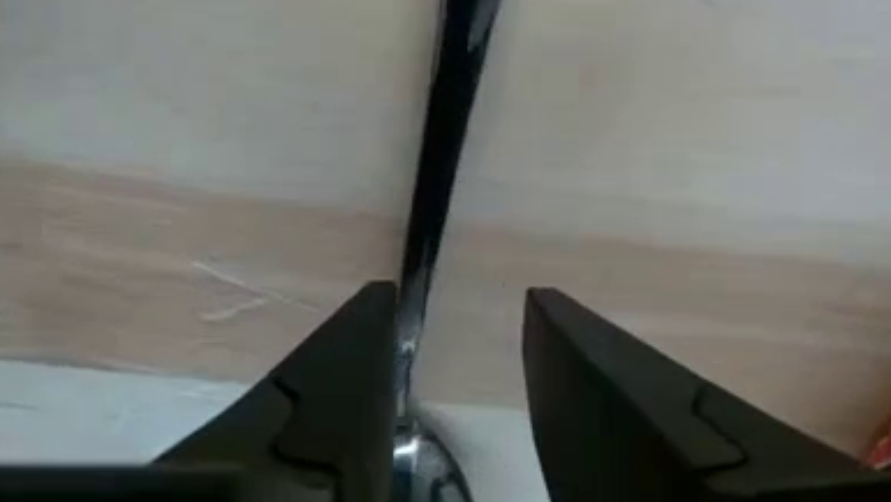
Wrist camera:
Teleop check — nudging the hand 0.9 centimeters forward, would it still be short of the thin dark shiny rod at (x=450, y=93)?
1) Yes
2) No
1) Yes

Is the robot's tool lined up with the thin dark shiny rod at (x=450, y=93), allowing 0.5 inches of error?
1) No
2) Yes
1) No

